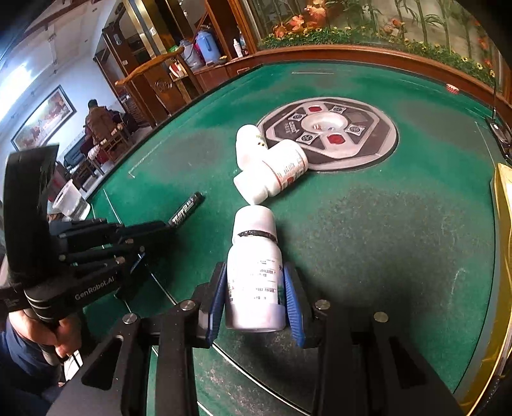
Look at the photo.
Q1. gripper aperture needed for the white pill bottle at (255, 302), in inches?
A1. 1.2 in

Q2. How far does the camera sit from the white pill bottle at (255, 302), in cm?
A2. 9.1 cm

